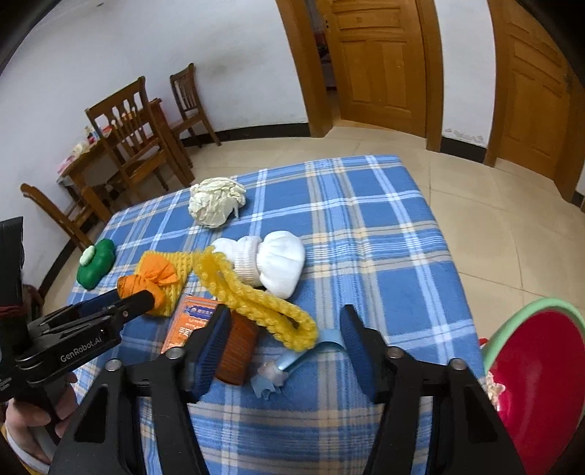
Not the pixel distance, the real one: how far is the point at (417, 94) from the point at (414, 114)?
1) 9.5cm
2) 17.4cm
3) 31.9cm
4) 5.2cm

2)

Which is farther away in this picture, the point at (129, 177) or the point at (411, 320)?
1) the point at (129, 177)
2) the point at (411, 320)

1)

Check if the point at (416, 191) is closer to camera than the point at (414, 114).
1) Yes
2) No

1)

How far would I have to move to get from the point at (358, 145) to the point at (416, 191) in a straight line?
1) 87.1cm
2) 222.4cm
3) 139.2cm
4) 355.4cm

3)

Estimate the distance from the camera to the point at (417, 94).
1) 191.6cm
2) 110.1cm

2)

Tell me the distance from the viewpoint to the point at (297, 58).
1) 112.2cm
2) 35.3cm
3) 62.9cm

1)

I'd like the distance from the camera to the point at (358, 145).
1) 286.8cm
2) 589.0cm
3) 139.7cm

3)

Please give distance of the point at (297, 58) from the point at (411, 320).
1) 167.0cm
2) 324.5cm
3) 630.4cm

1)

